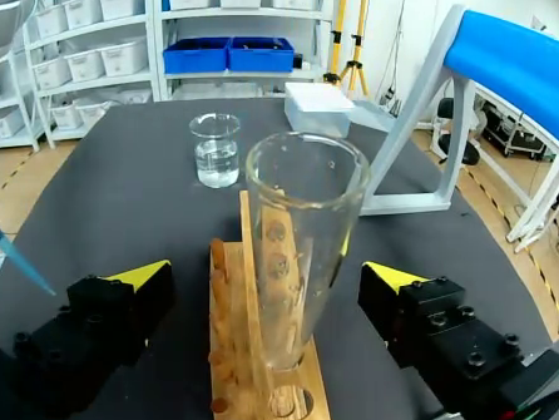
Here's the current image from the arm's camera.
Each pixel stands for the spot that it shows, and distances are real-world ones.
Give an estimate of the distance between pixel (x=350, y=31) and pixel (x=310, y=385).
Approximately 2.361 meters.
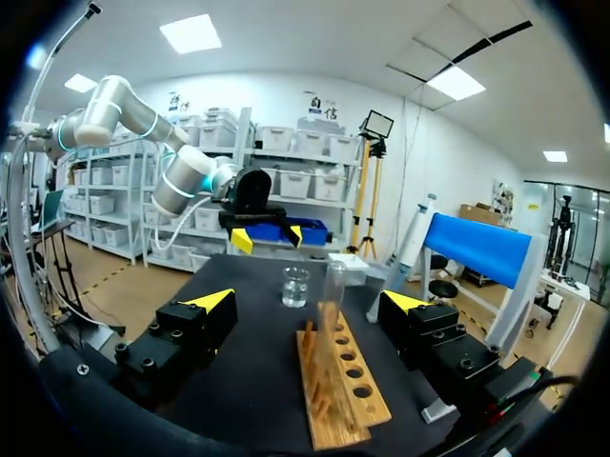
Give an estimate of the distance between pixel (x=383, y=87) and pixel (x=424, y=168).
Approximately 1.290 meters.
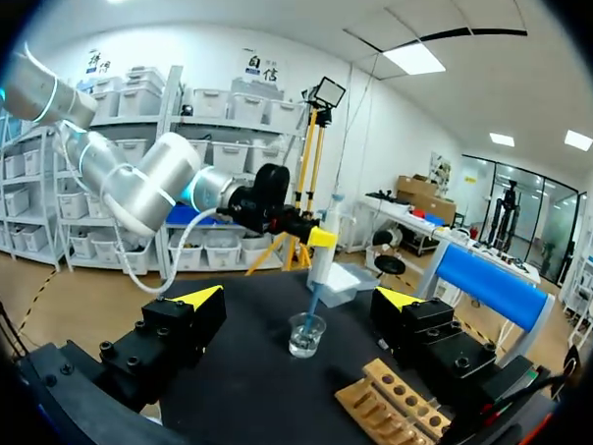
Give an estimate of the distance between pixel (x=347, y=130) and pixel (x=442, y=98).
Approximately 1.873 meters.
